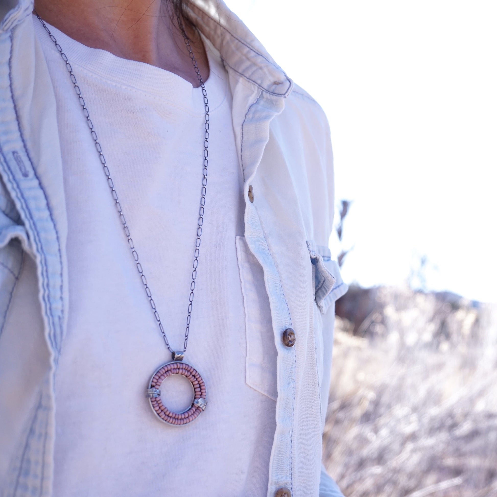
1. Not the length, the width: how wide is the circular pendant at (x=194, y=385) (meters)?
The circular pendant at (x=194, y=385): about 0.039 meters.
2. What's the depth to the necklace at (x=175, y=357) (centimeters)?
It's 50.7 centimeters away.
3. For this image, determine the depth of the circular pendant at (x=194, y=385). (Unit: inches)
It's 20.2 inches away.
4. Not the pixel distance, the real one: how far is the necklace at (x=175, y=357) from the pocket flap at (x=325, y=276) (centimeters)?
Somewhere around 16.9 centimeters.
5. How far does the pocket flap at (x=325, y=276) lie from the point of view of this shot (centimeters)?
Approximately 63.0 centimeters.
